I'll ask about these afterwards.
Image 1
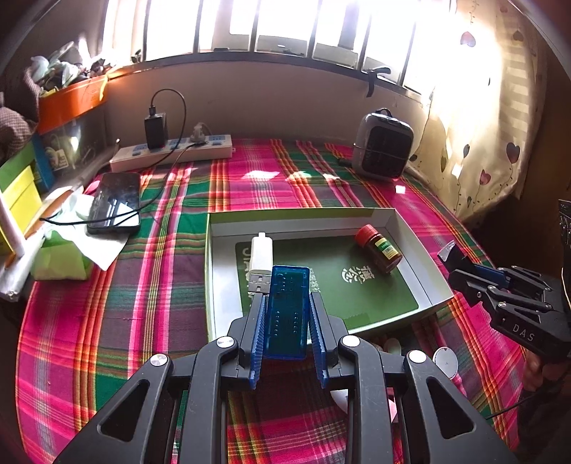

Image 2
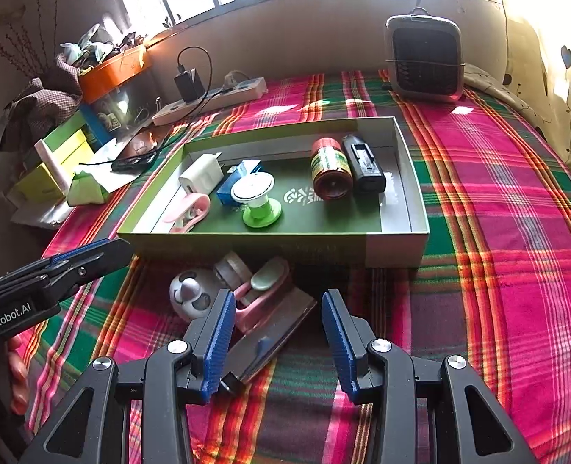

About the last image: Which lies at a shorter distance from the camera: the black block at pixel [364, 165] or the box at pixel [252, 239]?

The box is in front.

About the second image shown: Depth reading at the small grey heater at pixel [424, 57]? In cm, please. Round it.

Somewhere near 27 cm.

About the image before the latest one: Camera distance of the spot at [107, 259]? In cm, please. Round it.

18 cm, roughly.

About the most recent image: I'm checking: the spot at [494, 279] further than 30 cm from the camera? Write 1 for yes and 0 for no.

0

